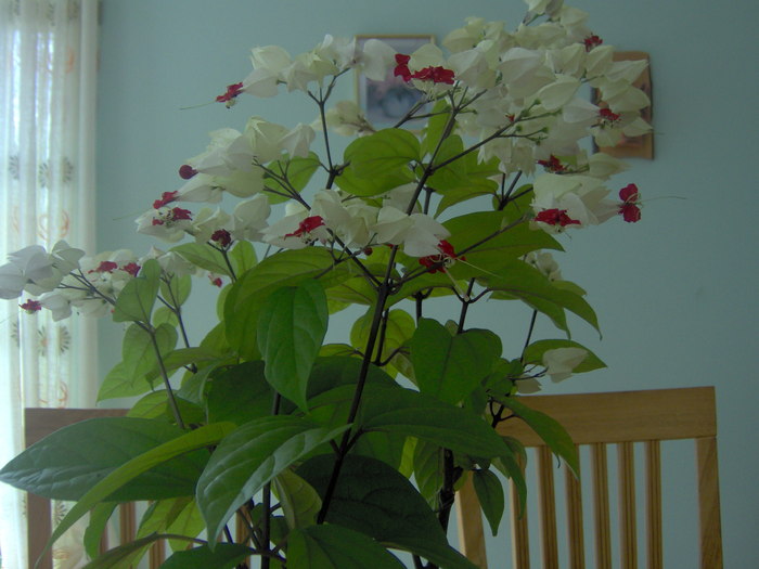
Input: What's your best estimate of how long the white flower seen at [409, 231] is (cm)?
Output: 5.5
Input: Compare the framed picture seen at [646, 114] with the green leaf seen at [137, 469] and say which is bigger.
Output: framed picture
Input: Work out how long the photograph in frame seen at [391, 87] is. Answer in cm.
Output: 21.9
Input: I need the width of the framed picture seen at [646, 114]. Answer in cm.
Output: 14.0
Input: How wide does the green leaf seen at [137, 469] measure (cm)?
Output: 7.0
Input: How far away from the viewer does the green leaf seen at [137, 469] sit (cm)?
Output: 80.9
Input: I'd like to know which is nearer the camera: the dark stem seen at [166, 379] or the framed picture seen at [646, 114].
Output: dark stem
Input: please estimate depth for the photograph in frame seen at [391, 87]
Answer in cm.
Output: 239.3
